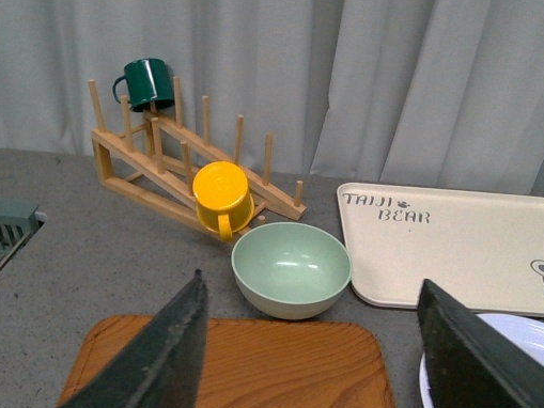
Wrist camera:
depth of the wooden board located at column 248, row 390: 389 millimeters
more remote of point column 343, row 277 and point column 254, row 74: point column 254, row 74
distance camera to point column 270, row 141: 626 millimeters
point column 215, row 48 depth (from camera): 667 millimeters
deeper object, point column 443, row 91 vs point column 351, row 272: point column 443, row 91
